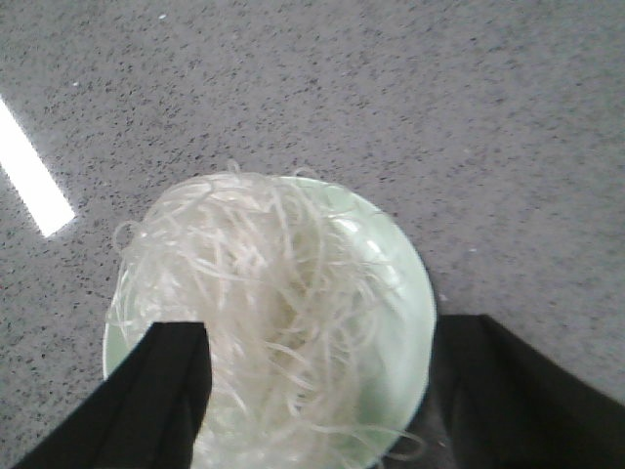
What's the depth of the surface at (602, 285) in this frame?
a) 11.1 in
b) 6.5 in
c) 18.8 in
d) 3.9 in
a

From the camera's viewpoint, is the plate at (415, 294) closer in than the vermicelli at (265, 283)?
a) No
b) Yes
a

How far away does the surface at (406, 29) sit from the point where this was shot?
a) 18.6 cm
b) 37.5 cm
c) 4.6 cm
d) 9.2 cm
b

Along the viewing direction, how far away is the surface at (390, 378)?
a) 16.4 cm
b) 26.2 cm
b

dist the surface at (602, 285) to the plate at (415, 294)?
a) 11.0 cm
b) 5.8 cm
a

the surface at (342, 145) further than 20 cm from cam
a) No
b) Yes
b

